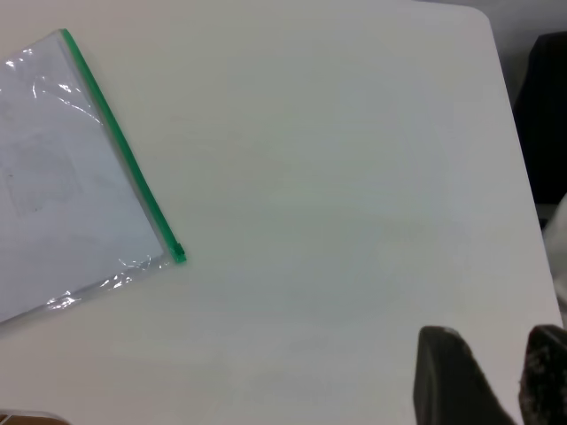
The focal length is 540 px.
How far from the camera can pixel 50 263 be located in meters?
0.50

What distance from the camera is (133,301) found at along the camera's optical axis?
0.49 m

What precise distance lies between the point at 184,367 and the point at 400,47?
1.575ft

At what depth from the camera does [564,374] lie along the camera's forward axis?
113 millimetres

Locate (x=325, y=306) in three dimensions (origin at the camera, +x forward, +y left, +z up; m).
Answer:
(0.500, -0.044, -0.084)

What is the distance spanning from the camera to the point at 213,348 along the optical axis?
0.47 meters

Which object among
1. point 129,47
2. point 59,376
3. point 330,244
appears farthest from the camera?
point 129,47

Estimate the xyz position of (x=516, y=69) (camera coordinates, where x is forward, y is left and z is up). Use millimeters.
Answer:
(811, -355, 220)

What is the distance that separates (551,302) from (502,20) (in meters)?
0.44

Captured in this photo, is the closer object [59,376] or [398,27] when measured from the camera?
[59,376]

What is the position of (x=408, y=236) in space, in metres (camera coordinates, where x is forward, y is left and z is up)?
(0.547, -0.132, -0.020)

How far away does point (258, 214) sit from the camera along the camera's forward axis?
548 mm

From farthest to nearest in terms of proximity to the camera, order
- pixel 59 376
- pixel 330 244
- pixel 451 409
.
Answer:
pixel 330 244, pixel 59 376, pixel 451 409

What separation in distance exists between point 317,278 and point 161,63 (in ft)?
1.08

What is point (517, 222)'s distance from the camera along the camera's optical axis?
56.6cm

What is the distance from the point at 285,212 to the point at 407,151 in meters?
0.16

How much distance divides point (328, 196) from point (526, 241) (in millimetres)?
206

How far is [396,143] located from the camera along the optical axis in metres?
0.61

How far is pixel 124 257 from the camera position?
0.51m

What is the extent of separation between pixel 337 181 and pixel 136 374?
277mm

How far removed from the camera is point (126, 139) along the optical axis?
58.5 cm

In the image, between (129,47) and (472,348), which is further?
(129,47)

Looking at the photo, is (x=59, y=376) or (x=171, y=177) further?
(x=171, y=177)
